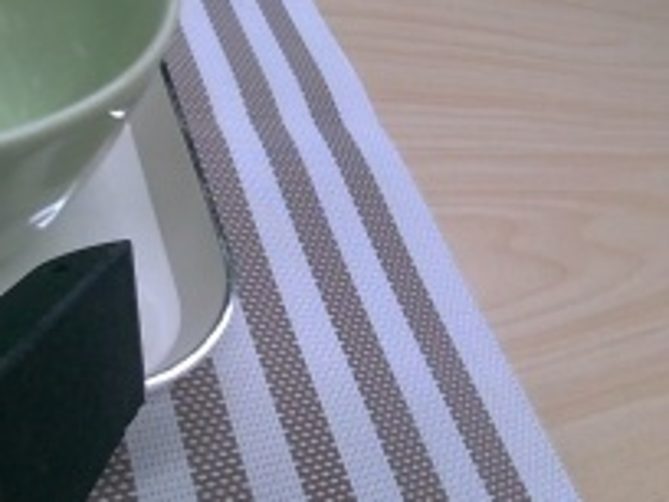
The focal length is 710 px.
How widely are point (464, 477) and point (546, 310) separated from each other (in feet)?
0.228

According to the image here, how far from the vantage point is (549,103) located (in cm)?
30.4

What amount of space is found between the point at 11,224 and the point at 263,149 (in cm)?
10.5

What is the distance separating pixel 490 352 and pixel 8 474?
6.08 inches

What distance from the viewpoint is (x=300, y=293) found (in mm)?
190

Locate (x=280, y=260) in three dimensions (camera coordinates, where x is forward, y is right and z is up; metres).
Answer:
(0.194, -0.014, -0.003)

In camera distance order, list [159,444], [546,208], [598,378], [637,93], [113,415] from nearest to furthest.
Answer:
[113,415]
[159,444]
[598,378]
[546,208]
[637,93]

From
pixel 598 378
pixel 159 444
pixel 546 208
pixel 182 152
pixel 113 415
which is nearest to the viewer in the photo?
pixel 113 415

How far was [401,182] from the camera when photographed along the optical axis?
234mm

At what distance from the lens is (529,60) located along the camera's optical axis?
32.4 centimetres

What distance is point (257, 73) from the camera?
243 mm

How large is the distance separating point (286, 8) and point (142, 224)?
13.2 cm

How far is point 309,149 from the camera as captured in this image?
0.228 meters

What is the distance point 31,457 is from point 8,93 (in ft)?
0.433

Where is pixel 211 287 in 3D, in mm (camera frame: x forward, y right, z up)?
(163, -27, -8)

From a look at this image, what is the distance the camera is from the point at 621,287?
0.241 metres

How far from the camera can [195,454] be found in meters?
0.154

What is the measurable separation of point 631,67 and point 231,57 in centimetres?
22.4

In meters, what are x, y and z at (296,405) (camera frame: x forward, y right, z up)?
(0.169, -0.009, -0.036)

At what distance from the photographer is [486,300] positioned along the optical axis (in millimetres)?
214

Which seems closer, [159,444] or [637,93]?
[159,444]

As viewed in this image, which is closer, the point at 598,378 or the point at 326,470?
the point at 326,470

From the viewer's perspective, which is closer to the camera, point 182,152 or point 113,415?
point 113,415
